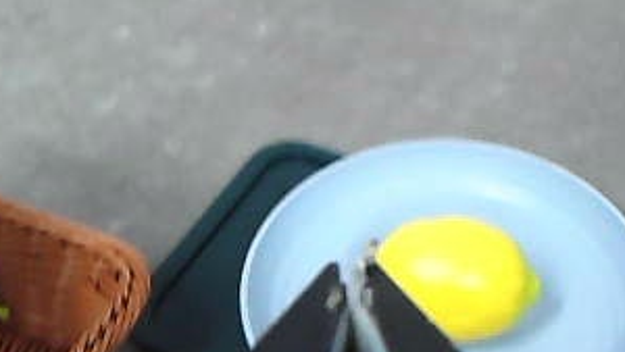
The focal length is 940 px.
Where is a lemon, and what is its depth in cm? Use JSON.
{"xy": [461, 275], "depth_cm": 42.3}
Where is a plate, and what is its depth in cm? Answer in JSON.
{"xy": [607, 307], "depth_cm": 45.9}
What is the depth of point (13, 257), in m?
0.46
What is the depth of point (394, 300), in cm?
11.5
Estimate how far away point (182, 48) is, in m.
0.68
